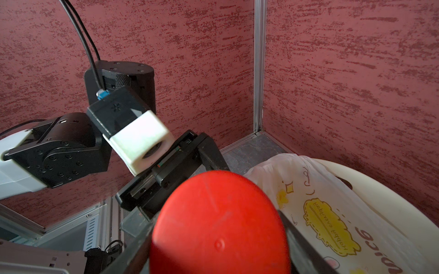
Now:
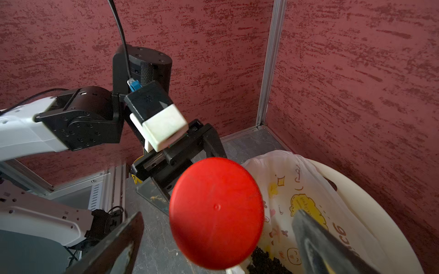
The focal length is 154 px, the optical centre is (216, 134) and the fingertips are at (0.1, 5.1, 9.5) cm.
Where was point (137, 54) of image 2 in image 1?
[112, 67]
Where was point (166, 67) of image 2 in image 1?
[147, 77]
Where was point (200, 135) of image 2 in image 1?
[194, 147]
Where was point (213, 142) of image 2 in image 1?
[210, 153]
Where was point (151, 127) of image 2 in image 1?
[121, 142]
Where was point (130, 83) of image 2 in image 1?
[99, 95]
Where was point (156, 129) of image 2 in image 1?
[127, 144]
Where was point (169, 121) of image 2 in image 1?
[145, 131]
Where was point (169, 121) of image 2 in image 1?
[144, 131]
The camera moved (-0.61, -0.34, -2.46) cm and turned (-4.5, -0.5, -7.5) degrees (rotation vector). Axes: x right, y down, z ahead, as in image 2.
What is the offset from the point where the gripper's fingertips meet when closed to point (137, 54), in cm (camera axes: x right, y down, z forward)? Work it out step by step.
Same point in image 1: (112, 67)
Lens distortion: small
With the camera's turn undone = (112, 67) rotated by (4.5, 0.5, 7.5) degrees = (120, 39)
Parallax in x = 120 - 137 = -17 px
Pixels from centre = 120 - 216 = -96 px
Depth = (focal length * move right - pixels from centre * move ahead) / parallax = (154 * (-0.61) - (-96) * (-2.46)) / (-17) = (-93.94 - 236.16) / (-17) = -330.1 / (-17) = 19.4 cm
Right of the camera: about -10.0 cm
Down from the camera: about -9.4 cm
Offset = (right, down, depth) - fingertips = (-10.0, -9.4, 19.4) - (0.1, 5.1, 9.5) = (-10.1, -14.5, 9.9) cm
Would closing now pinch that exact spot? no
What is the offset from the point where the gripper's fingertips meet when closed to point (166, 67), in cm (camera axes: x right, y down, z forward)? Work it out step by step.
Same point in image 1: (147, 77)
Lens distortion: small
With the camera's turn undone = (147, 77) rotated by (4.5, 0.5, 7.5) degrees = (155, 54)
Parallax in y = 54 - 67 = -13 px
Pixels from centre = 54 - 134 = -80 px
Depth = (focal length * move down - pixels from centre * move ahead) / parallax = (154 * (-0.34) - (-80) * (-2.46)) / (-13) = (-52.36 - 196.8) / (-13) = -249.16 / (-13) = 19.2 cm
Right of the camera: about -6.3 cm
Down from the camera: about -7.8 cm
Offset = (right, down, depth) - fingertips = (-6.3, -7.8, 19.2) - (0.1, 5.1, 9.5) = (-6.4, -12.9, 9.7) cm
Would closing now pinch that exact spot? no
